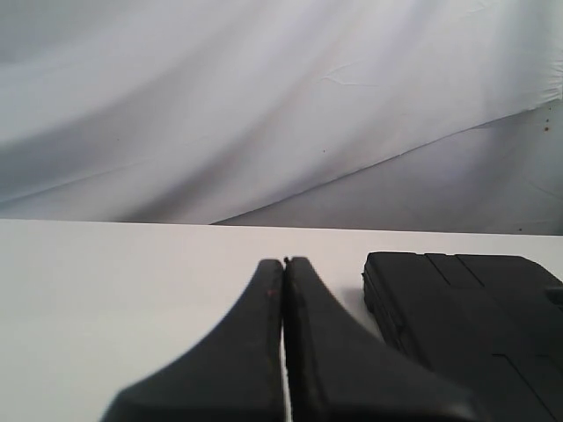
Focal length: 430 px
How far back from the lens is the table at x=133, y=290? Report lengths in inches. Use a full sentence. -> As far as I can tell, the table at x=133, y=290 is 20.9 in from the camera.
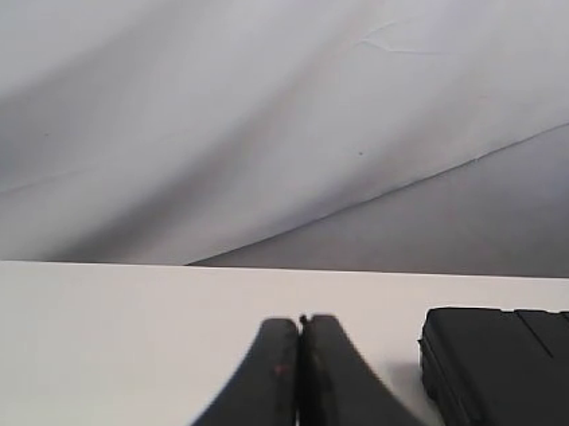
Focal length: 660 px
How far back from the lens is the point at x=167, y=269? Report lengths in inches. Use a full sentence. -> As far as I can tell, the point at x=167, y=269 is 28.1 in from the camera.
